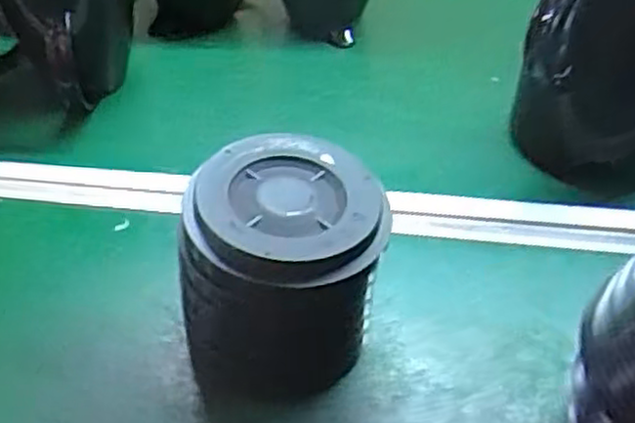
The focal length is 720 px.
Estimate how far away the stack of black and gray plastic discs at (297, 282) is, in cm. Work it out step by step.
Edge pixels: (285, 133), (285, 398)
True size: about 16.9 cm
Apparent size = 398 - 133 = 265 px
Distance from the camera = focal length * true size / apparent size = 720 * 16.9 / 265 = 45.9 cm
